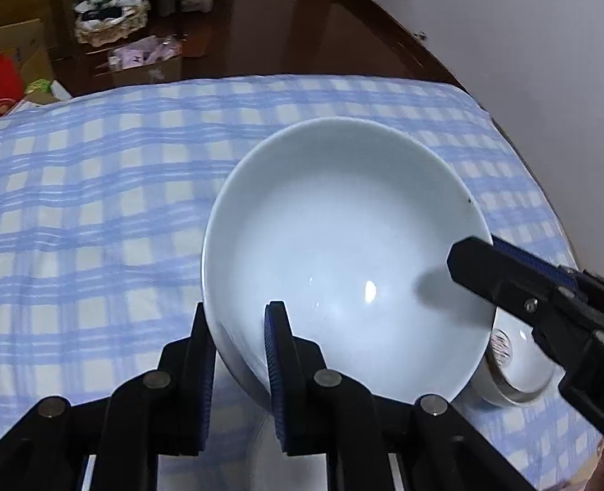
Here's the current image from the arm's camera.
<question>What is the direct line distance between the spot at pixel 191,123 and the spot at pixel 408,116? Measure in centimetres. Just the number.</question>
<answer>31.5</answer>
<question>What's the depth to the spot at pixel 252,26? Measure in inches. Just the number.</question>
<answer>52.4</answer>
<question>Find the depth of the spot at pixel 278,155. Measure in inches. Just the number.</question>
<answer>4.9</answer>
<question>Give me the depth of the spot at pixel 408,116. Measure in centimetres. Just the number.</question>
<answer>48.1</answer>
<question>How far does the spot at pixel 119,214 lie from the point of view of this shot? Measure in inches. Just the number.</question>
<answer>12.3</answer>
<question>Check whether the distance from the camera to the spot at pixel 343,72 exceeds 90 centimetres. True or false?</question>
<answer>true</answer>
